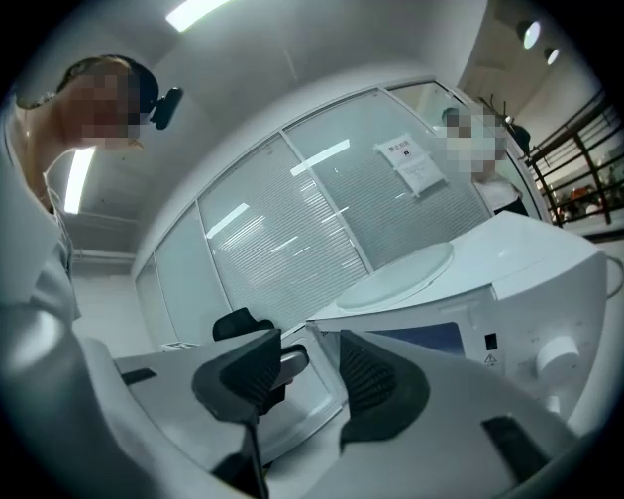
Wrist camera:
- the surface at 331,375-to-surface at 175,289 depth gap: 99.6 cm
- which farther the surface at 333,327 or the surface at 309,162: the surface at 309,162
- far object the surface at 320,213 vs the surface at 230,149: the surface at 230,149
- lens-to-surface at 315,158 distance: 105.2 cm
